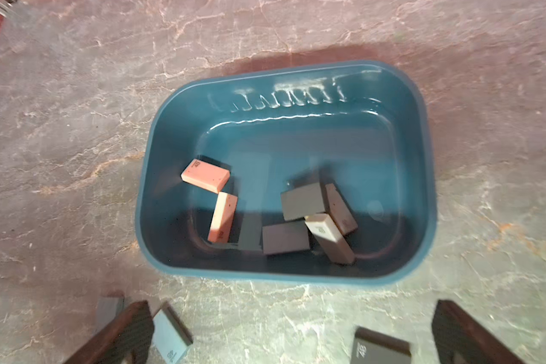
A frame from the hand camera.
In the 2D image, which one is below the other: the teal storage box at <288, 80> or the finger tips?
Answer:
the finger tips
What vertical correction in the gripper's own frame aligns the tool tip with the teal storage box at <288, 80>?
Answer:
up by 1.1 inches
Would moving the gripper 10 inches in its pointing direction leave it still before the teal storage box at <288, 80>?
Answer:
no
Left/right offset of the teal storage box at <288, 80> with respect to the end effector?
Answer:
left by 0.2 inches
